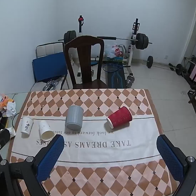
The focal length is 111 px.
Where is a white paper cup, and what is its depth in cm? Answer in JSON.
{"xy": [45, 130], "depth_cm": 43.8}
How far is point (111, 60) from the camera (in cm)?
197.0
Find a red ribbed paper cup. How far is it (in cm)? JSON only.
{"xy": [119, 117], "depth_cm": 52.2}
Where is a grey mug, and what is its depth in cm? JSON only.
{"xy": [74, 117], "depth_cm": 49.0}
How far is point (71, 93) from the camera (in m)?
0.687
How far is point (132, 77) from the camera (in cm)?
190.0
